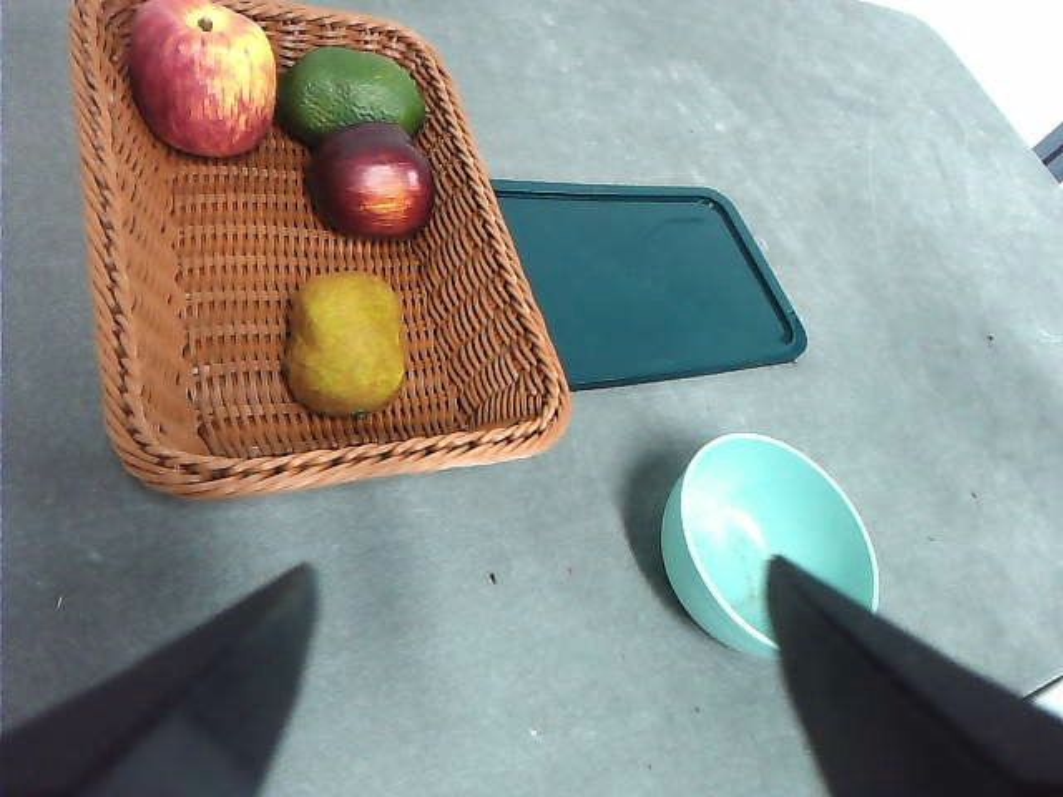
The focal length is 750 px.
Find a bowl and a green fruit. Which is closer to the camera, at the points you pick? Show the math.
Bowl: at (751, 502), depth ≈ 45.8 cm
Green fruit: at (341, 87), depth ≈ 41.2 cm
Depths: 41.2 < 45.8
Closer to the camera: green fruit
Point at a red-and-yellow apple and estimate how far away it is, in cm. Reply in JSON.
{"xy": [201, 58], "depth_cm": 36.2}
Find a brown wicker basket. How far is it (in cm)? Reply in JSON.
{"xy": [201, 244], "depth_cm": 38.4}
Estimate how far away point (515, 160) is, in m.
0.542
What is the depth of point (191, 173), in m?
0.404
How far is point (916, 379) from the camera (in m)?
0.607
